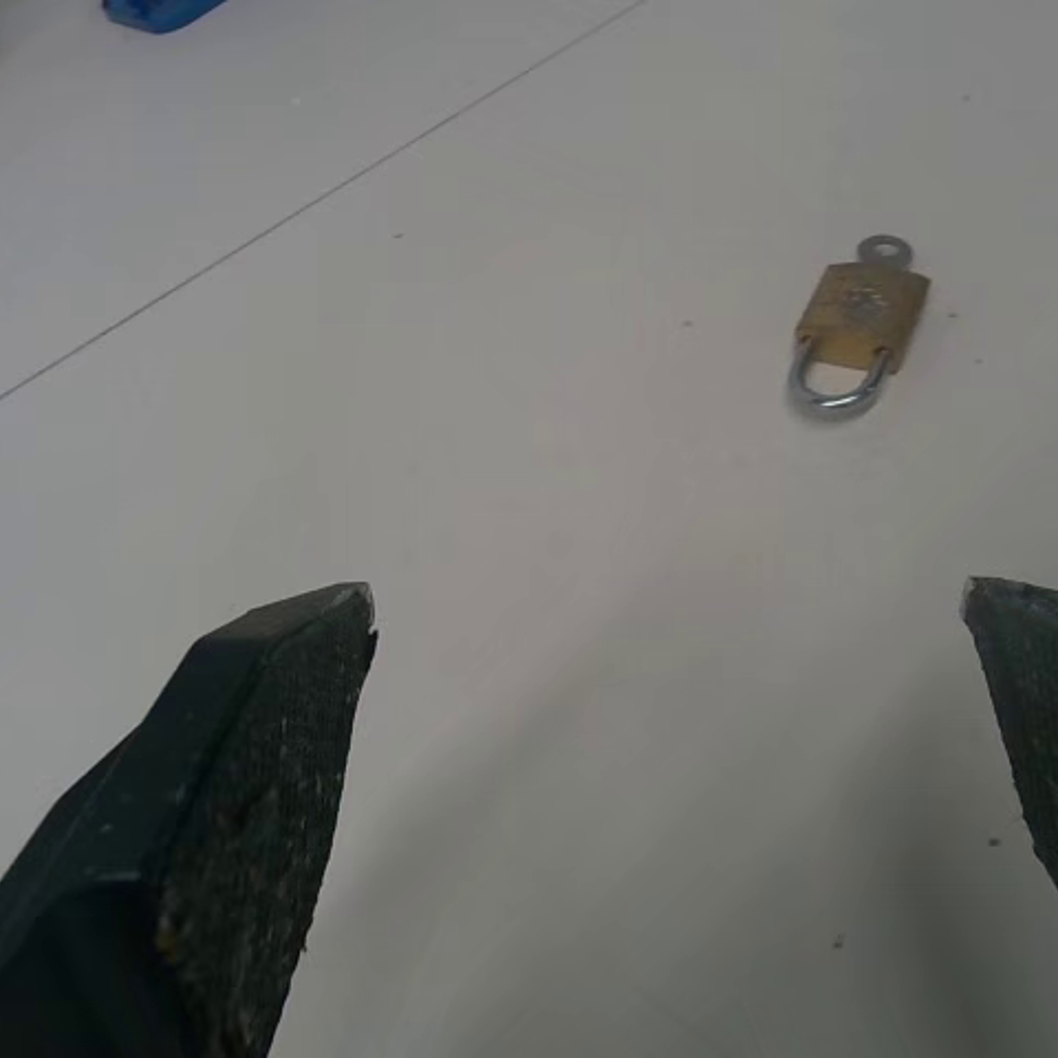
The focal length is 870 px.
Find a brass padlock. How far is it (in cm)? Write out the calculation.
Position in the image: (867, 307)
Edges: (810, 303), (904, 350)
Size in pixels = √((904 − 810)² + (350 − 303)²) = 105 px
Actual size ≈ 2.4 cm
Depth = focal length × actual size / size in pixels = 870 × 2.4 / 105 = 19.9 cm
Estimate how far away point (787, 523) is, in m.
0.173
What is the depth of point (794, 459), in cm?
18.3
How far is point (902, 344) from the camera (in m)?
0.186
